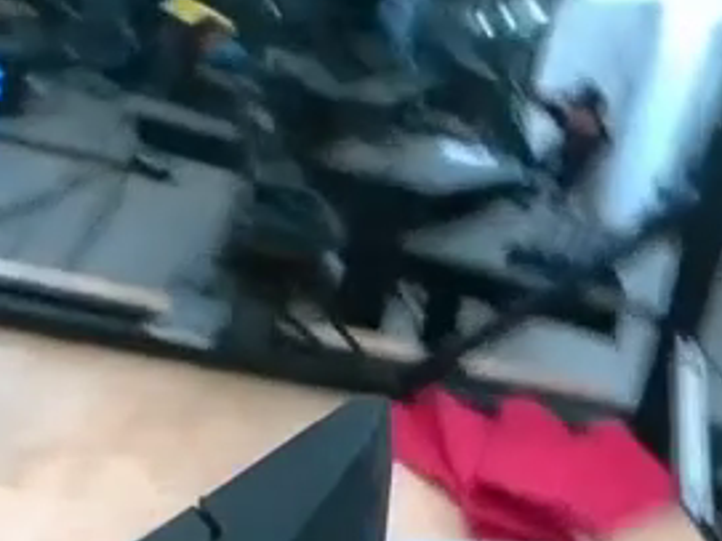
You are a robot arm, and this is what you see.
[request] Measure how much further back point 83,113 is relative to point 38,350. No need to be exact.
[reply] Roughly 395 cm farther from the camera.
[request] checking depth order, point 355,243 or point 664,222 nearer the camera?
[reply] Point 664,222 is nearer.
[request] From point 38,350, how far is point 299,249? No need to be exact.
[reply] Estimated: 21 cm.
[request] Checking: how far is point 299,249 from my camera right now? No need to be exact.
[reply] 72 cm from the camera.
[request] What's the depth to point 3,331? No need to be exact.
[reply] Maybe 73 cm.
